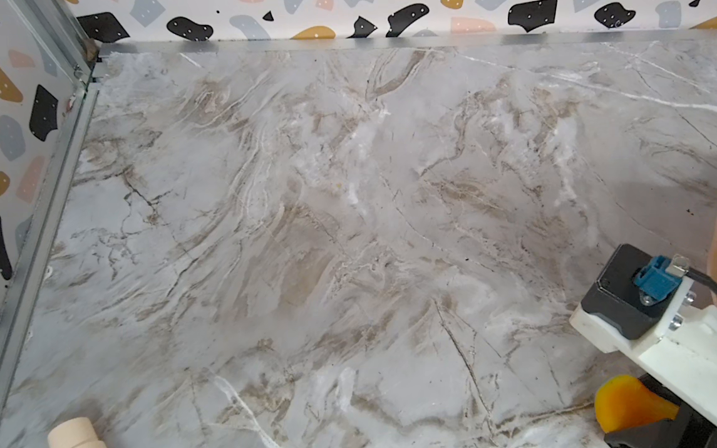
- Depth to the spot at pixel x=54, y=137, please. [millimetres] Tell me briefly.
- About 498 mm.
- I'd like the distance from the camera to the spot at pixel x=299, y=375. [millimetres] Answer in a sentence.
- The camera is 316 mm from the spot at pixel x=299, y=375.
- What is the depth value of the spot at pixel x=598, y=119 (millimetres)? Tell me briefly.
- Maybe 433 mm.
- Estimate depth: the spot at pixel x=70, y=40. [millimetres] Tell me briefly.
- About 498 mm from the camera.
